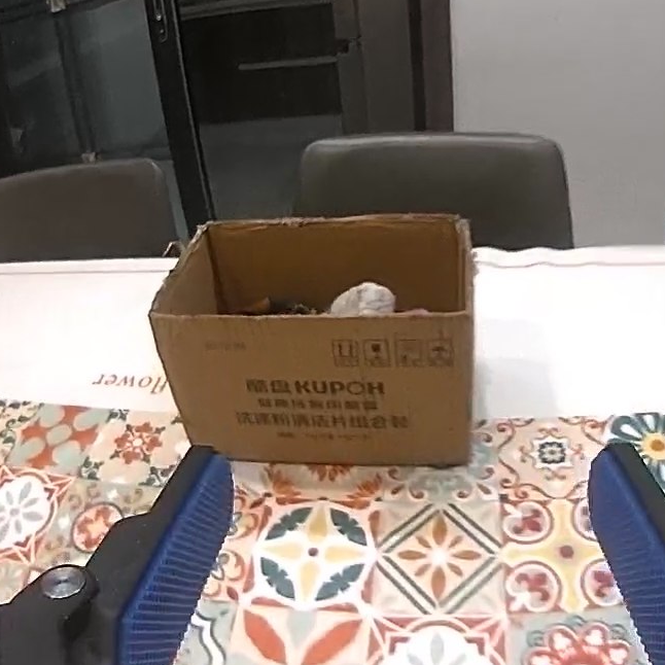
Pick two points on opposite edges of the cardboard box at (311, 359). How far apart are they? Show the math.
Physical span ≈ 20.9 cm
Opposite edges: (311, 217), (311, 465)
Span in the image = 465 - 217 = 248 px
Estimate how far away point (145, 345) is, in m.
0.65
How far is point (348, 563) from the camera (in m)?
0.42
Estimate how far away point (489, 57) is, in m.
1.44
